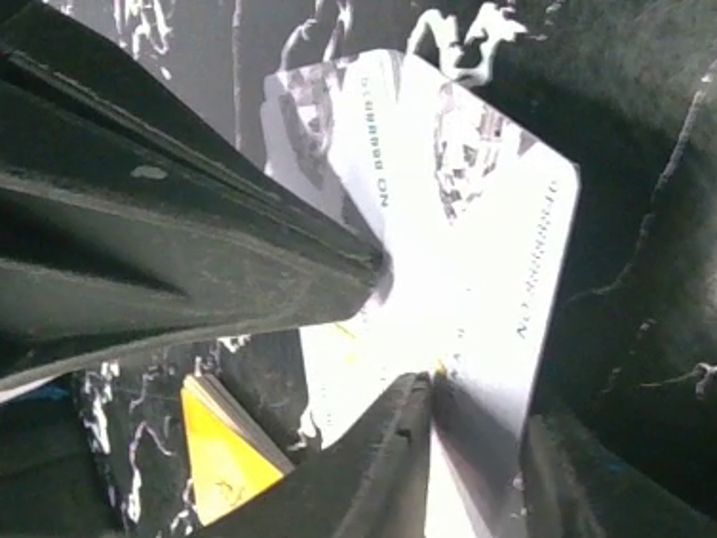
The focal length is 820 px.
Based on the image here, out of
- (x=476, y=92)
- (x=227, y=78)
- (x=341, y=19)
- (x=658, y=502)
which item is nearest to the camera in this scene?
(x=658, y=502)

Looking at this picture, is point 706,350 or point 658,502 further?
point 706,350

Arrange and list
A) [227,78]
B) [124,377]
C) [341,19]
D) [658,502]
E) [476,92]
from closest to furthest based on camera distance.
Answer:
[658,502]
[476,92]
[341,19]
[227,78]
[124,377]

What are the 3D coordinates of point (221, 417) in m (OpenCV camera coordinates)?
(-0.042, 0.048, 0.270)

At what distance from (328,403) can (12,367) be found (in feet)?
0.220

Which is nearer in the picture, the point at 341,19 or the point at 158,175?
the point at 158,175

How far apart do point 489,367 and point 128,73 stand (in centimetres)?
8.8

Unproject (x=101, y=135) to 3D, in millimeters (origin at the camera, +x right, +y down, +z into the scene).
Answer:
(-43, -23, 150)

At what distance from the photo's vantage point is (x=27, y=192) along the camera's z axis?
0.154 meters

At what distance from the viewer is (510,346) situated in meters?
0.129

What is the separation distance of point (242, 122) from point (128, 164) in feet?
0.301

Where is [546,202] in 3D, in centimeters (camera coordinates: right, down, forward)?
(2.8, -1.0, 11.7)

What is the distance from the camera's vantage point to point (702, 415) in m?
0.116

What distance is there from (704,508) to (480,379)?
0.137 feet

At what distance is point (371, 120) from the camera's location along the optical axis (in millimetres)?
160

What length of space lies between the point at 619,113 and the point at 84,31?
10.3cm

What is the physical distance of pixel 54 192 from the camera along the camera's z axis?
0.140 meters

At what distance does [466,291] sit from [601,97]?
3.9 cm

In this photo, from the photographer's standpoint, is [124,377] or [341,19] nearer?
[341,19]

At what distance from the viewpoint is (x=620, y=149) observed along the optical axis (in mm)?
121

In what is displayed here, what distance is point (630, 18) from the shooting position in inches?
4.52

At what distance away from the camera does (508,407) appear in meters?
0.131

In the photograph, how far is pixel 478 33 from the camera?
14.5 centimetres
